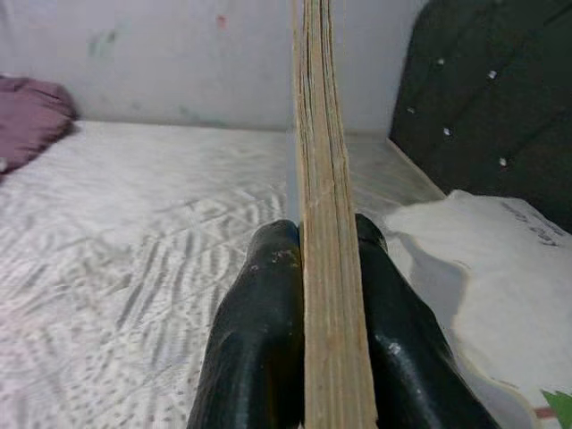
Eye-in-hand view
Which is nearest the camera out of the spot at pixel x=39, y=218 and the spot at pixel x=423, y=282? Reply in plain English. Pretty sure it's the spot at pixel x=423, y=282.
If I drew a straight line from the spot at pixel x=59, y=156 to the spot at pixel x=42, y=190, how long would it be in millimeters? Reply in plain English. I'd say 229 mm.
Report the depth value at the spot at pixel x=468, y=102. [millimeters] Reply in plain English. That's 999 mm.
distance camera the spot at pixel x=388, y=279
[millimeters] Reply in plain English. 68 mm.
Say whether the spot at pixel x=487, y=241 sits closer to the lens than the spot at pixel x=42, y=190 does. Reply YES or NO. YES
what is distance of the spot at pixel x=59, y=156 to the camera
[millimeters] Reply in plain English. Around 1120 mm.
